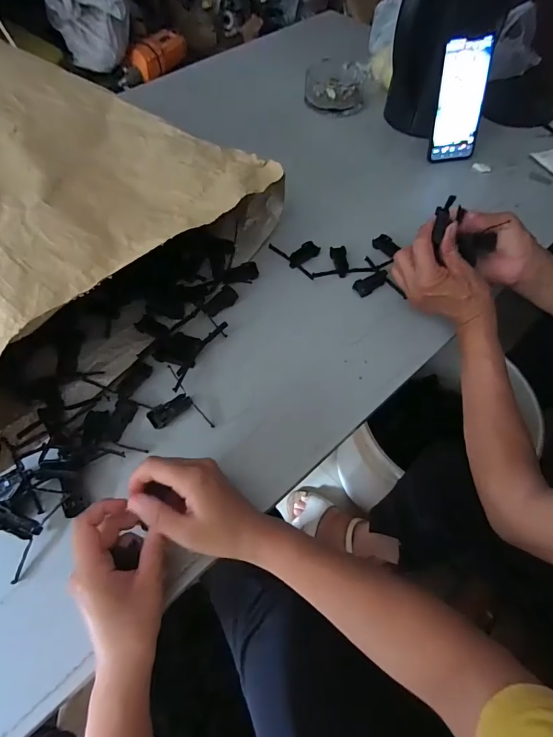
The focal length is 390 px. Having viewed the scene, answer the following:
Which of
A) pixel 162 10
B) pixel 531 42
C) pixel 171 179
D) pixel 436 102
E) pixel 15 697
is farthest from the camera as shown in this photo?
pixel 162 10

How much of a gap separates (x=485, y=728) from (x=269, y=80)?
0.927m

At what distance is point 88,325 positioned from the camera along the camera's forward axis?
452 millimetres

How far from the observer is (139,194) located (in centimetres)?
44.2

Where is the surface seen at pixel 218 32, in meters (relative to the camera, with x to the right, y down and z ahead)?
(-0.270, -1.555, 1.825)

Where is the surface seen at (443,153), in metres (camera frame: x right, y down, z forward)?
(0.278, -0.358, 0.658)

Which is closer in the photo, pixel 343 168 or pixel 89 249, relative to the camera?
pixel 89 249

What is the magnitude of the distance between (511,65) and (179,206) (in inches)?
28.77

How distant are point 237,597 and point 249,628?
0.032 meters

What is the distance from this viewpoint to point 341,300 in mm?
503

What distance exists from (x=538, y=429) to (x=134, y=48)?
6.471 ft

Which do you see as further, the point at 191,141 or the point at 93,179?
the point at 191,141

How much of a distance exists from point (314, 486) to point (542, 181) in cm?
74.8

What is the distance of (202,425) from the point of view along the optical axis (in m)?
0.422

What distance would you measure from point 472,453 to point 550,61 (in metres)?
0.805

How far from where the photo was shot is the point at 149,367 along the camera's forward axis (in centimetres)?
44.8

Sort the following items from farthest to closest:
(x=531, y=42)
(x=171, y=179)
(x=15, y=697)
(x=531, y=42) → (x=171, y=179) → (x=15, y=697)

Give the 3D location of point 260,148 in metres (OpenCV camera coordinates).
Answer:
(-0.032, -0.441, 0.791)

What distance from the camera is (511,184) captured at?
2.065 feet

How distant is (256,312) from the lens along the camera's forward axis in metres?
0.497

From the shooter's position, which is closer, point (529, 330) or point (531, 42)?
point (529, 330)

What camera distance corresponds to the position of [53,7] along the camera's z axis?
4.675 ft

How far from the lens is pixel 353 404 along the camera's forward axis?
1.421 feet
